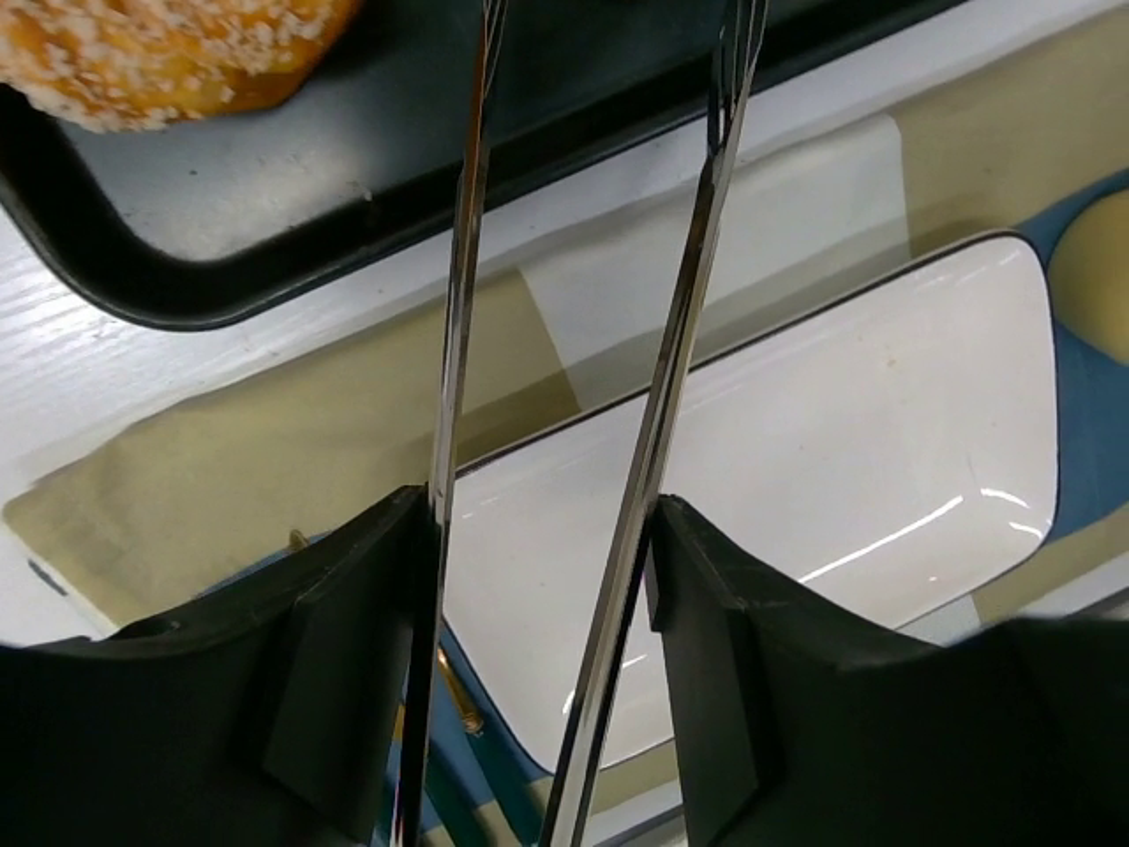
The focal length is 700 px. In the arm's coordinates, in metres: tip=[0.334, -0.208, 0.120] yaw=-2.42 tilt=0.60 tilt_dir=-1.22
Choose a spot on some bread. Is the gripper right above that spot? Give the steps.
Bread: pixel (108, 66)
Spot straight below the gripper: (481, 390)
Error right in the picture ≈ -0.078 m
Error up in the picture ≈ 0.087 m
Picture right, in the arm's axes = (cos(yaw), sin(yaw)) = (cos(-2.42), sin(-2.42)) = (-0.751, -0.661)
Picture up, in the arm's axes = (-sin(yaw), cos(yaw)) = (0.661, -0.751)
Move = error right × picture right + error up × picture up = -0.078 × (-0.751, -0.661) + 0.087 × (0.661, -0.751) = (0.116, -0.014) m
New position = tip + move = (0.334, -0.208) + (0.116, -0.014) = (0.450, -0.222) m
Distance to move = √(0.116² + (-0.014)²) = 0.117 m
Lined up (within 0.02 m)? 0.117 ≥ 0.02, so no
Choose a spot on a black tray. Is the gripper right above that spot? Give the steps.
Black tray: pixel (189, 224)
Spot straight below the gripper: (481, 390)
Error right in the picture ≈ -0.086 m
Error up in the picture ≈ 0.055 m
Picture right, in the arm's axes = (cos(yaw), sin(yaw)) = (cos(-2.42), sin(-2.42)) = (-0.751, -0.661)
Picture up, in the arm's axes = (-sin(yaw), cos(yaw)) = (0.661, -0.751)
Move = error right × picture right + error up × picture up = -0.086 × (-0.751, -0.661) + 0.055 × (0.661, -0.751) = (0.101, 0.016) m
New position = tip + move = (0.334, -0.208) + (0.101, 0.016) = (0.435, -0.192) m
Distance to move = √(0.101² + 0.016²) = 0.102 m
Lined up (within 0.02 m)? 0.102 ≥ 0.02, so no
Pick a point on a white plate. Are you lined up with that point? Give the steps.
White plate: pixel (872, 449)
Spot straight below the gripper: (481, 390)
Error right in the picture ≈ 0.154 m
Error up in the picture ≈ -0.031 m
Picture right, in the arm's axes = (cos(yaw), sin(yaw)) = (cos(-2.42), sin(-2.42)) = (-0.751, -0.661)
Picture up, in the arm's axes = (-sin(yaw), cos(yaw)) = (0.661, -0.751)
Move = error right × picture right + error up × picture up = 0.154 × (-0.751, -0.661) + (-0.031) × (0.661, -0.751) = (-0.136, -0.079) m
New position = tip + move = (0.334, -0.208) + (-0.136, -0.079) = (0.198, -0.287) m
Distance to move = √((-0.136)² + (-0.079)²) = 0.157 m
Lined up (within 0.02 m)? 0.157 ≥ 0.02, so no
